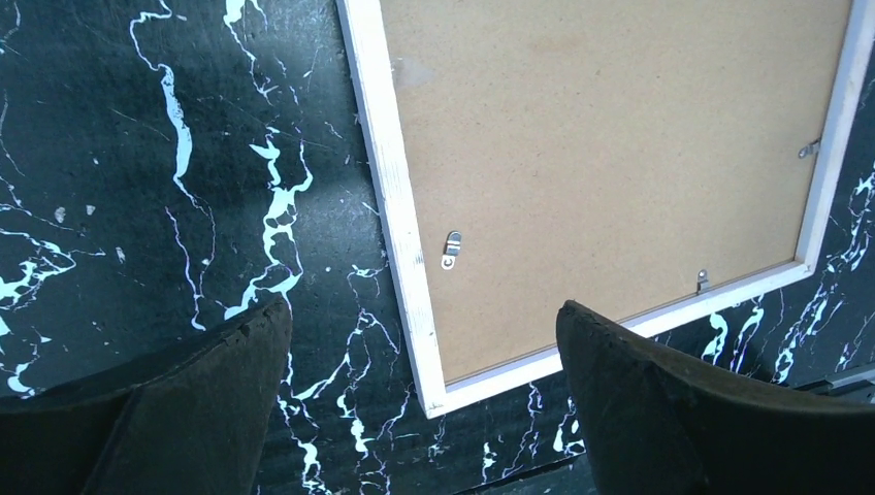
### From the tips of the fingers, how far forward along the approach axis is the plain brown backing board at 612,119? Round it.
around 14 cm

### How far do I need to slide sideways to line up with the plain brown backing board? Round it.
11 cm to the right

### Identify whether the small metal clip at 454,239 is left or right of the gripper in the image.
right

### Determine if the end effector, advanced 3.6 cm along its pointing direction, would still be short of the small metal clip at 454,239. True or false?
true

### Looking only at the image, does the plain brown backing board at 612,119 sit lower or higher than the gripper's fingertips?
higher

